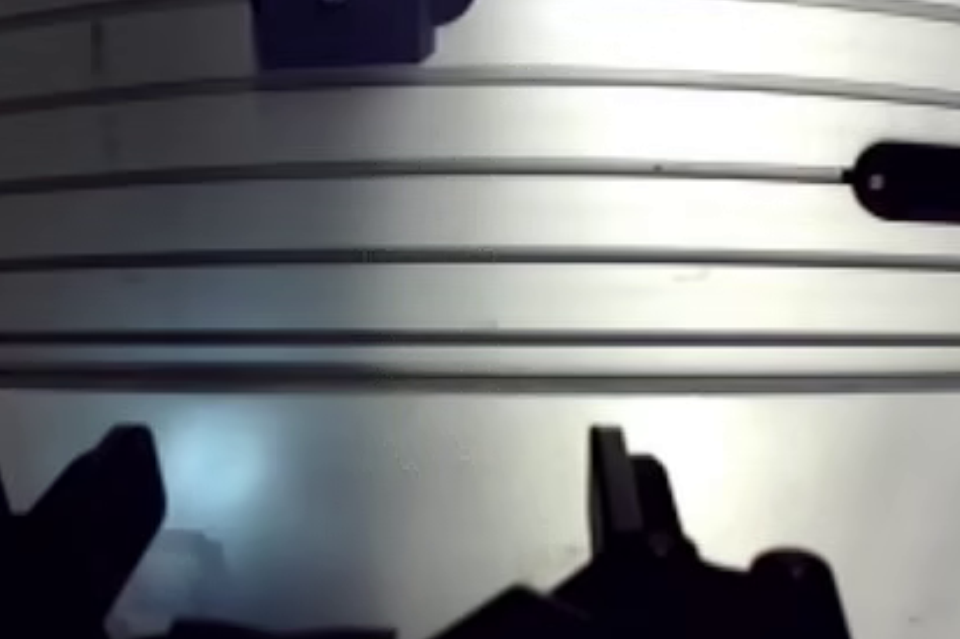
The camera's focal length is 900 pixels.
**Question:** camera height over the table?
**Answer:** It's 47.6 cm up.

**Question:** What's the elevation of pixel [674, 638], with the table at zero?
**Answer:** Its height is 37.8 cm.

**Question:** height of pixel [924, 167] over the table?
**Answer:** It's 1.7 cm up.

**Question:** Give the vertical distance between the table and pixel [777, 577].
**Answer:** Its height is 37.9 cm.

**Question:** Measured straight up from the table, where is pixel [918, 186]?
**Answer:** Its height is 2.3 cm.

